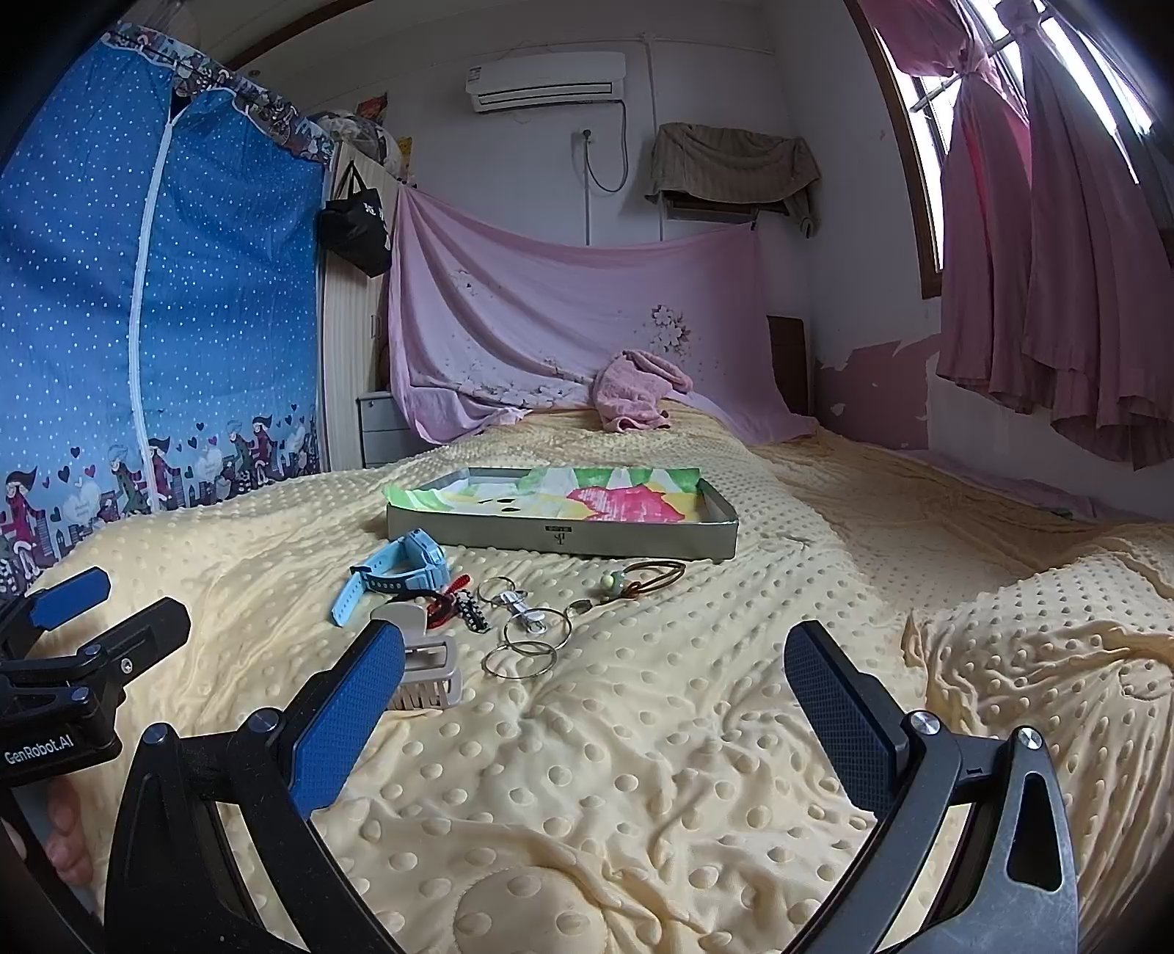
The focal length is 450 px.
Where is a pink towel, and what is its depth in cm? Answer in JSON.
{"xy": [625, 392], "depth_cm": 148.6}
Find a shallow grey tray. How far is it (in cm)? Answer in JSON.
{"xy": [711, 538], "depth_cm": 39.5}
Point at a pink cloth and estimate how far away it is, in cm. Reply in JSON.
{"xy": [503, 326], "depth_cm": 176.2}
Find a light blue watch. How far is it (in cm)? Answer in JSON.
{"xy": [413, 551], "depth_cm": 35.2}
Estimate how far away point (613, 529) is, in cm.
39.7
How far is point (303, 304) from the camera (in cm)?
111.8
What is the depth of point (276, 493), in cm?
49.3
